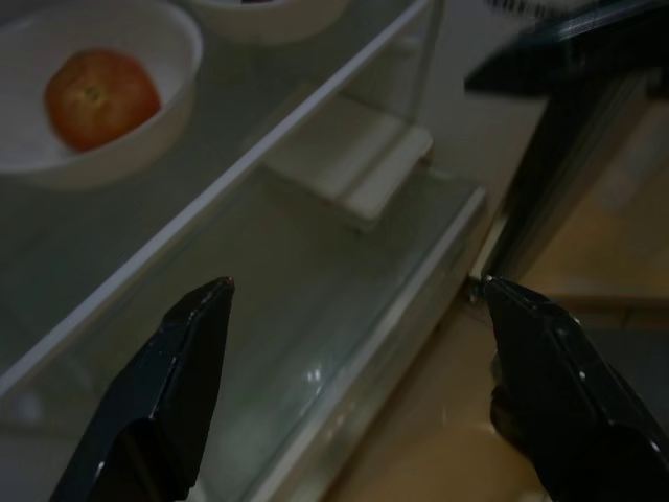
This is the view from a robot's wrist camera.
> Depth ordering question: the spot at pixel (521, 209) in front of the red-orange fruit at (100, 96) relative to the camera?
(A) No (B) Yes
A
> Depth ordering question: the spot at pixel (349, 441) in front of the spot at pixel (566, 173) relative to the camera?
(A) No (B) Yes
A
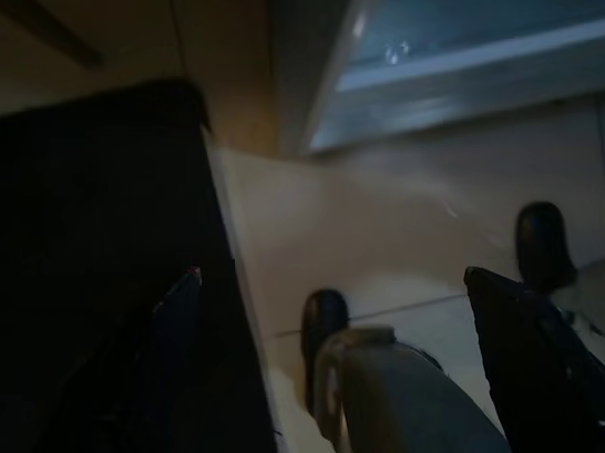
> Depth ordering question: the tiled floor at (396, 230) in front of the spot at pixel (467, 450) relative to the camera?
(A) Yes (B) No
B
